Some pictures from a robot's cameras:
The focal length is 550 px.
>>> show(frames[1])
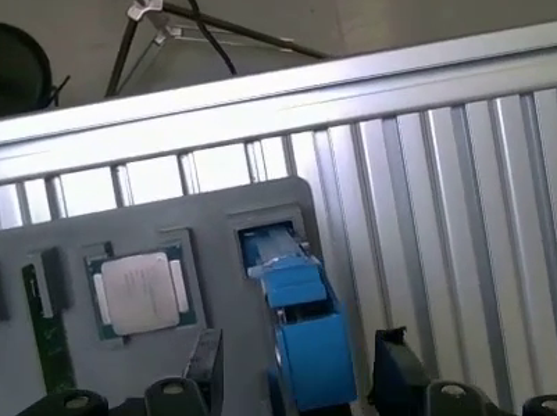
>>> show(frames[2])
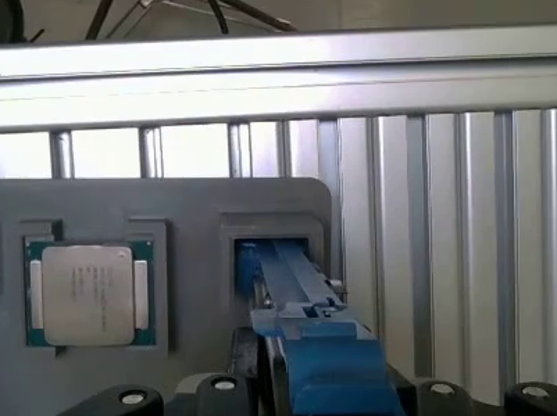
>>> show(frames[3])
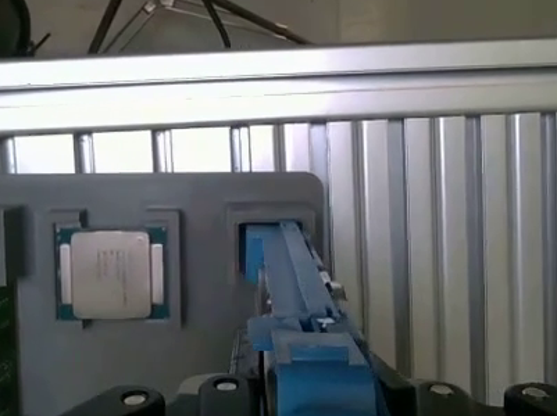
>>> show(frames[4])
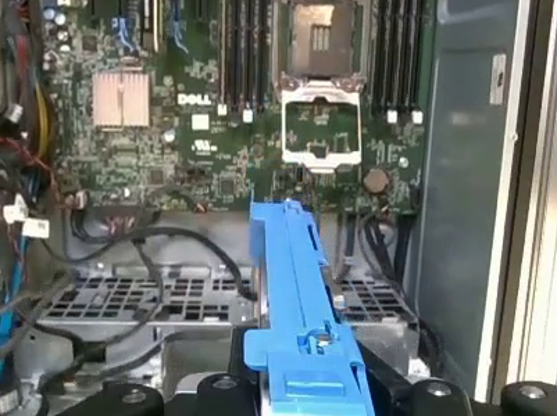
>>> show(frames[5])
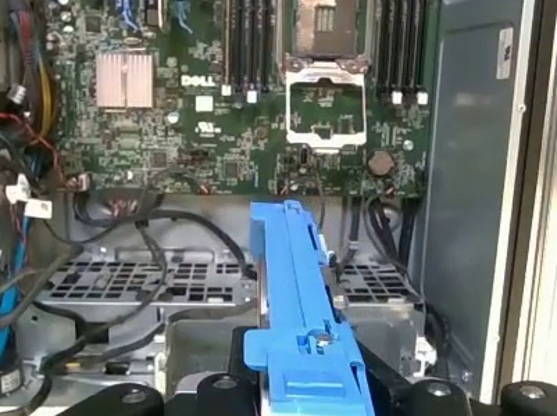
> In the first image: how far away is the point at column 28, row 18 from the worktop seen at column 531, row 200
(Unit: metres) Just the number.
1.068
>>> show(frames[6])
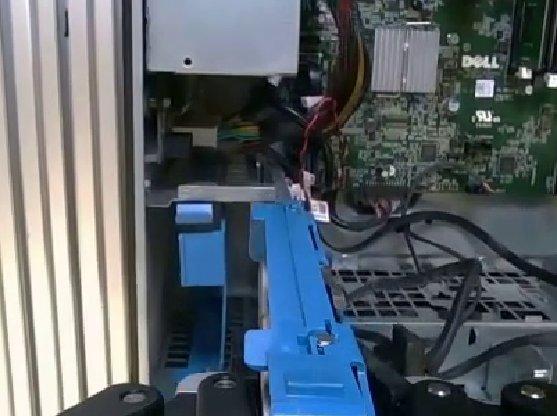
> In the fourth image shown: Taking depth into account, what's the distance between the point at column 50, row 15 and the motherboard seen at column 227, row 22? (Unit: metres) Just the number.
0.137
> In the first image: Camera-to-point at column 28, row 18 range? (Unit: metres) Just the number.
1.076
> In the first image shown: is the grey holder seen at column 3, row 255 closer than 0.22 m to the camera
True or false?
False.
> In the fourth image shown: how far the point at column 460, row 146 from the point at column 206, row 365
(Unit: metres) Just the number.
0.241
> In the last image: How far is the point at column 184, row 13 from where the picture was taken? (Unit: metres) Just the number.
0.224
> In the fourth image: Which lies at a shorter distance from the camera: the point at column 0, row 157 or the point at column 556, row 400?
point at column 556, row 400
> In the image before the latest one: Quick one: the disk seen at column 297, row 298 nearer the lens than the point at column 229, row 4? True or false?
True.
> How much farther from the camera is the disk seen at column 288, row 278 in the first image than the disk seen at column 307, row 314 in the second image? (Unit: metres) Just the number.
0.029
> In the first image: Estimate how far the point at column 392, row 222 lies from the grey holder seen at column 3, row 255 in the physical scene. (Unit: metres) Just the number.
0.223
